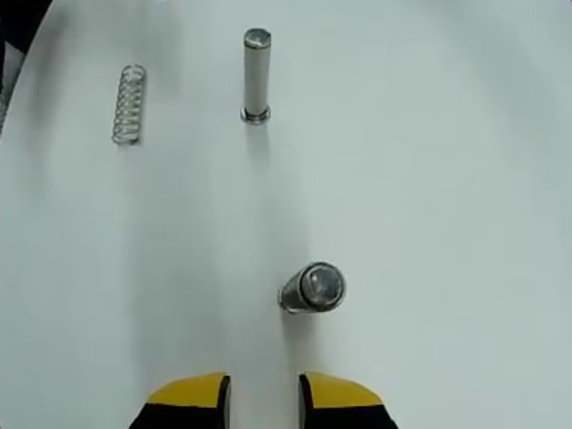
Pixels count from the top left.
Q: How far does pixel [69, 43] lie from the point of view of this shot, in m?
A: ~0.188 meters.
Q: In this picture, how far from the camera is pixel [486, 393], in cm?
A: ~13.7 centimeters.
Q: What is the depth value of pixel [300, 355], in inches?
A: ~5.3 inches.
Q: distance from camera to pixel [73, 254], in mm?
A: ~138 millimeters.
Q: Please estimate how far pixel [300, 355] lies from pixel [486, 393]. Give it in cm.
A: ~11.6 centimeters.
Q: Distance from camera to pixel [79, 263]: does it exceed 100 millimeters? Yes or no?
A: Yes.
